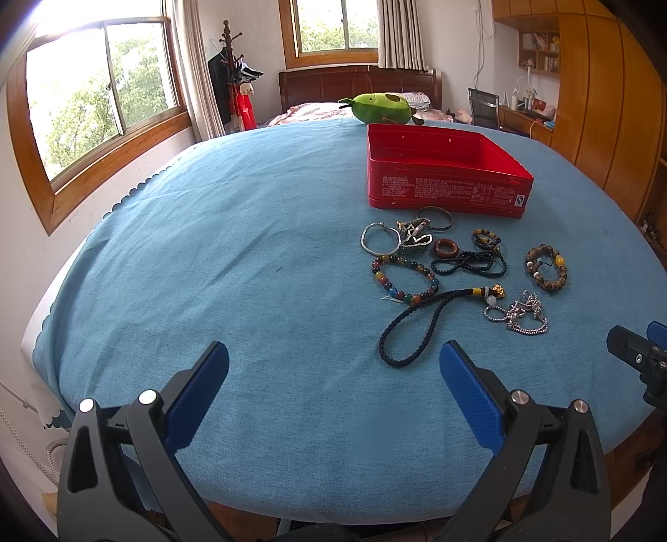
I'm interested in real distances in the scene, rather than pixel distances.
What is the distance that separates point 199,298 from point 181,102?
2224 mm

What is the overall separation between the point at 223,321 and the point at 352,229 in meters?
0.180

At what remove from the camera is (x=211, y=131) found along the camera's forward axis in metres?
1.727

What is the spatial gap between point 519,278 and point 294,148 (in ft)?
1.772

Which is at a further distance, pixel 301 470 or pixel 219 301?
pixel 219 301

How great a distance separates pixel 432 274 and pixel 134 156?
1778 mm

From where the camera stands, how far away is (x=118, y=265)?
12.01 inches

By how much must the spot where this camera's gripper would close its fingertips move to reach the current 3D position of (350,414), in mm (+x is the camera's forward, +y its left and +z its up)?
(34, -11, -66)

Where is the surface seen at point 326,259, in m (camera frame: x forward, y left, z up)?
(0.278, 0.010, 0.016)

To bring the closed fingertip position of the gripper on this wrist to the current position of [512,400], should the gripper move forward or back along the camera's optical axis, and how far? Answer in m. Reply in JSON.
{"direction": "back", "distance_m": 0.072}

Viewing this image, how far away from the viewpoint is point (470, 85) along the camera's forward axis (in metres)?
2.107

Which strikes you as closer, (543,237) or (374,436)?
(374,436)

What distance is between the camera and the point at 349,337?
20.9cm

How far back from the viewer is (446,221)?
1.023 feet

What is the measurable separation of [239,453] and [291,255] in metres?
0.209

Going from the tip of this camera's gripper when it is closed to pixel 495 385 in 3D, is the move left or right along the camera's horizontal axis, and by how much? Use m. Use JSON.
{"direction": "right", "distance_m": 0.055}

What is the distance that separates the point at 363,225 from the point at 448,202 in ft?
0.413

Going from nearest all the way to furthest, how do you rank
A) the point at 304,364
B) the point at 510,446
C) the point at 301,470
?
the point at 510,446, the point at 301,470, the point at 304,364

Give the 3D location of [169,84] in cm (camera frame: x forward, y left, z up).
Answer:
(133.2, 136.0, 155.8)

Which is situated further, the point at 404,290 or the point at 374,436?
the point at 404,290

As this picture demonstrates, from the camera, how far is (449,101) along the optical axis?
7.569 feet

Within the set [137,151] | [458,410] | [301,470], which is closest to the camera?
[301,470]

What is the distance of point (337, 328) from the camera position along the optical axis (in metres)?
0.216

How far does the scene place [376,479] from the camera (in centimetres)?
12.8

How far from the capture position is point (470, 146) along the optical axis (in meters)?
0.441

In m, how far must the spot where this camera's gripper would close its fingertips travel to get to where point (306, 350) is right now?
0.082

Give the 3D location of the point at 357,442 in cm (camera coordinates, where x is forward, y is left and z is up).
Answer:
(14.8, -1.6, -11.6)
